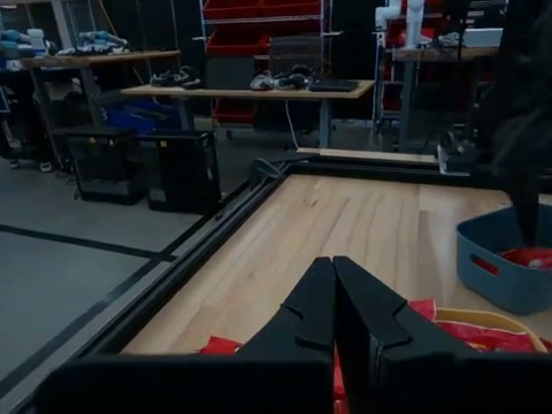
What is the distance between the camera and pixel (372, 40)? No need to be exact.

It's roughly 333cm from the lens.

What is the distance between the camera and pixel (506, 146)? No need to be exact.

It's roughly 30cm from the lens.

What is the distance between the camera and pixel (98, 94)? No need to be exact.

It's roughly 332cm from the lens.

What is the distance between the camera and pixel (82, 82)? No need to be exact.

It's roughly 329cm from the lens.

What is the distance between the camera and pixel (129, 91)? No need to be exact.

It's roughly 295cm from the lens.

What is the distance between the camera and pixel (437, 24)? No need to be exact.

It's roughly 288cm from the lens.

